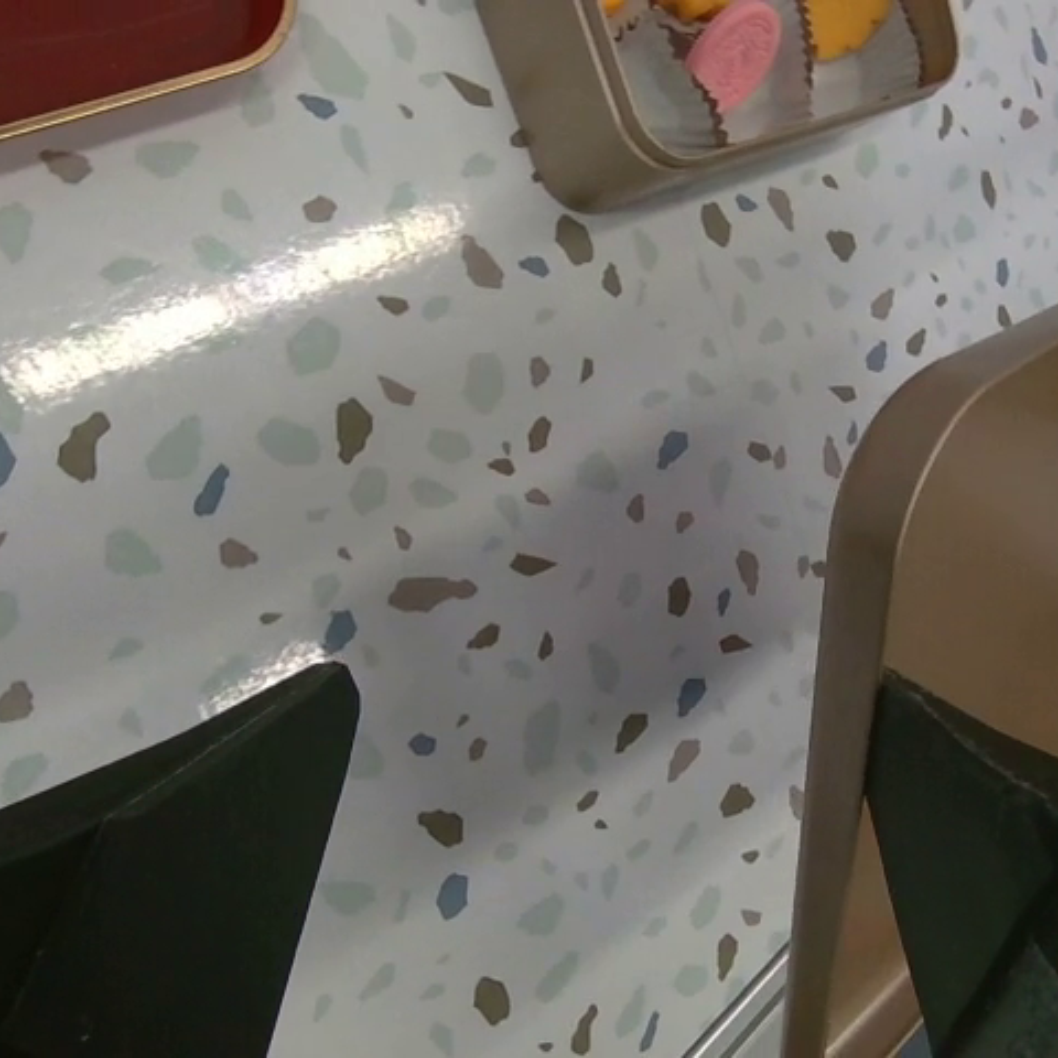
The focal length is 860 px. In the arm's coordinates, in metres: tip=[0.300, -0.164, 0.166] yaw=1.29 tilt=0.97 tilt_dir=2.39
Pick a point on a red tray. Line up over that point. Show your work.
Red tray: at (12, 65)
Going straight down, the gripper lands at: (347, 606)
Error right in the image: about -0.086 m
Error up in the image: about 0.145 m
Image right, in the arm's axes = (cos(yaw), sin(yaw)) = (cos(1.29), sin(1.29)) = (0.277, 0.961)
Image up, in the arm's axes = (-sin(yaw), cos(yaw)) = (-0.961, 0.277)
Move = error right * image right + error up * image up = -0.086 * (0.277, 0.961) + 0.145 * (-0.961, 0.277) = (-0.163, -0.042) m
Target = tip + move = (0.300, -0.164) + (-0.163, -0.042) = (0.137, -0.206) m
Length of the move = sqrt((-0.163)^2 + (-0.042)^2) = 0.168 m
Lined up already (within 0.02 m)? 0.168 >= 0.02, so no
